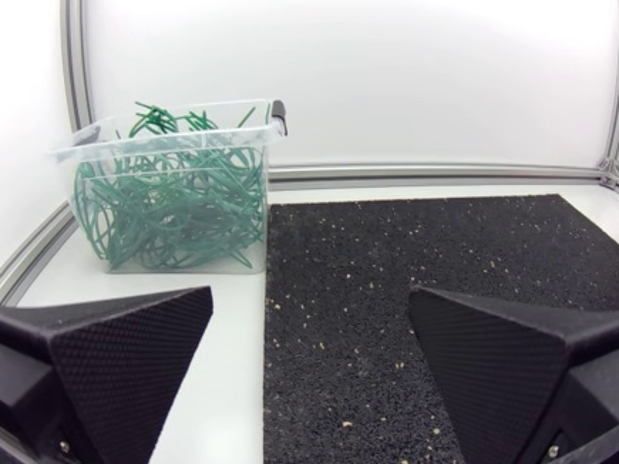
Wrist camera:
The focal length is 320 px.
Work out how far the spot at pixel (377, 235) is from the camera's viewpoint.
42.8 centimeters
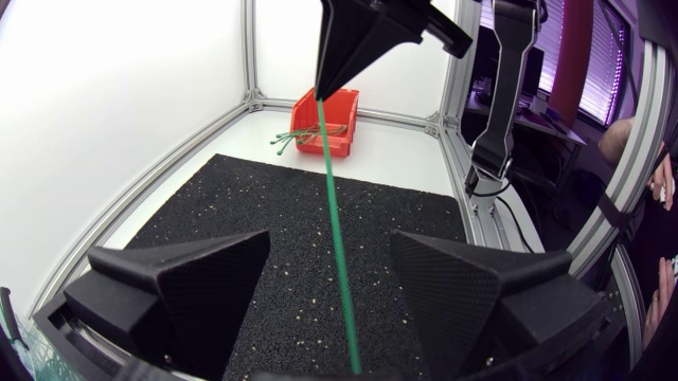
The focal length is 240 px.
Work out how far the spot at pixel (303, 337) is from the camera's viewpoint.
24.2 centimeters
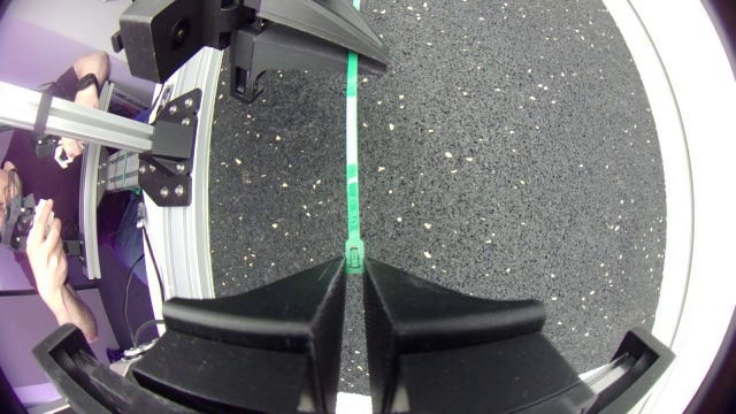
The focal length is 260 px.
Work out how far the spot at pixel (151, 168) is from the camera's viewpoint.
30.2 centimeters
